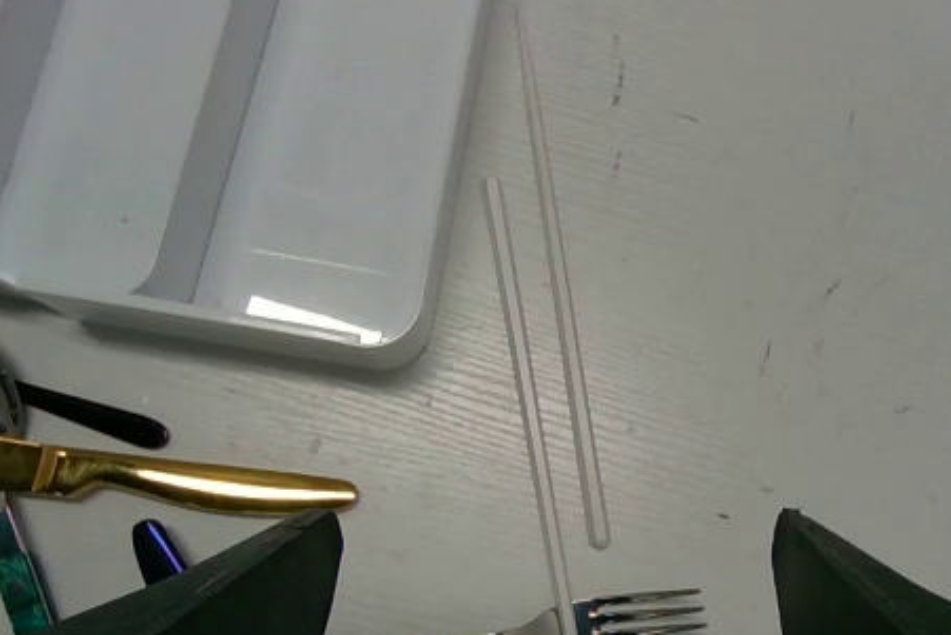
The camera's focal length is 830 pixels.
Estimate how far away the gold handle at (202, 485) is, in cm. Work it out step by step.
True size ≈ 11.5 cm
Edges: (38, 469), (353, 500)
Size in pixels = √((353 − 38)² + (500 − 469)²) = 317 px
Depth = focal length × true size / size in pixels = 830 × 11.5 / 317 = 30.1 cm
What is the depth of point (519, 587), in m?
0.325
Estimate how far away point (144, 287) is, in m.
0.290
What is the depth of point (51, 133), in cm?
32.0
